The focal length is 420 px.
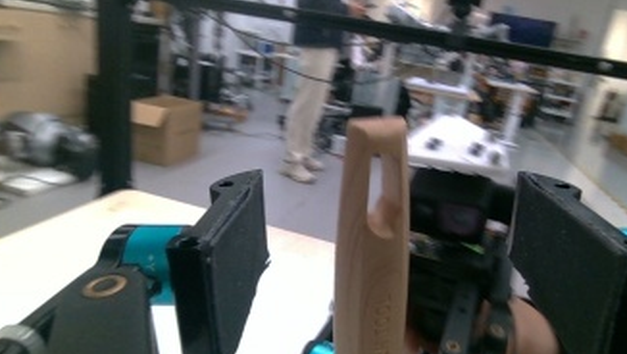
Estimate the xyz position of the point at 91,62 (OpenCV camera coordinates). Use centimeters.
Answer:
(-159.0, -82.5, 314.2)

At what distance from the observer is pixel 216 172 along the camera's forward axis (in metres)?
2.697

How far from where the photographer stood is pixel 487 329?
0.183 m

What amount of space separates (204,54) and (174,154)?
4.515ft

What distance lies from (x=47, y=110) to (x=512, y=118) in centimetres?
440.3

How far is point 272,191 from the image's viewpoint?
2.534 m

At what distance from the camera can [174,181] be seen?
247.9cm

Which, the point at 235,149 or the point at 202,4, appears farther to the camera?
the point at 235,149

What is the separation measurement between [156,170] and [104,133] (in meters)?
1.219

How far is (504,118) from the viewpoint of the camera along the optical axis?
4733 mm

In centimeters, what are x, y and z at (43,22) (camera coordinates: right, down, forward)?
(-165.1, -95.2, 270.3)

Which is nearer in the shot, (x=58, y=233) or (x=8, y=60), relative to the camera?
(x=58, y=233)

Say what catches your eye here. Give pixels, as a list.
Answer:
- handle (374,268)

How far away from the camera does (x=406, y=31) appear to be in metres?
1.041

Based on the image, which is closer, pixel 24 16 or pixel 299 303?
pixel 299 303

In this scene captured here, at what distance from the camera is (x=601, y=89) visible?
447.0 cm

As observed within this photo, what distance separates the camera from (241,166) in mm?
2866

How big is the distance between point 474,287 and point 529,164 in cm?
402.0
